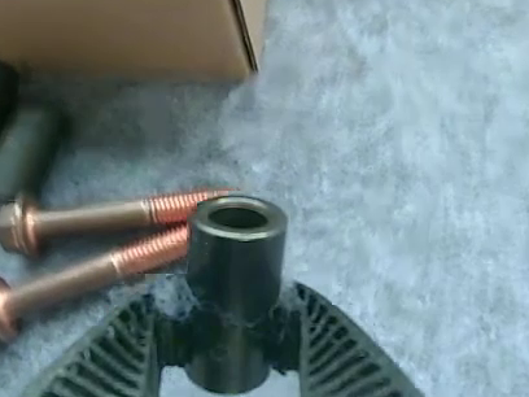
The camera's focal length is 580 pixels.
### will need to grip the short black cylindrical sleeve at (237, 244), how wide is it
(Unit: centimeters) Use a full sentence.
A gripper closing on the short black cylindrical sleeve at (237, 244) needs an opening of about 1.6 cm.

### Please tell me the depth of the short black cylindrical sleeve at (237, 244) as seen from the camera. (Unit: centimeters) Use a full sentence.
In this image, the depth of the short black cylindrical sleeve at (237, 244) is roughly 10.2 cm.

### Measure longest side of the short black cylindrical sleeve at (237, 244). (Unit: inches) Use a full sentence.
The object referred to as the short black cylindrical sleeve at (237, 244) is roughly 1.5 in long.

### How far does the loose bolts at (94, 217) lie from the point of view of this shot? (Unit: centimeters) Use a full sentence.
The loose bolts at (94, 217) has a depth from the camera of 18.0 cm.

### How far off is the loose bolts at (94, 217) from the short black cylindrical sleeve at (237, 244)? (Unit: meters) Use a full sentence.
Measured in 3D, the distance from the short black cylindrical sleeve at (237, 244) to the loose bolts at (94, 217) is 0.092 m.

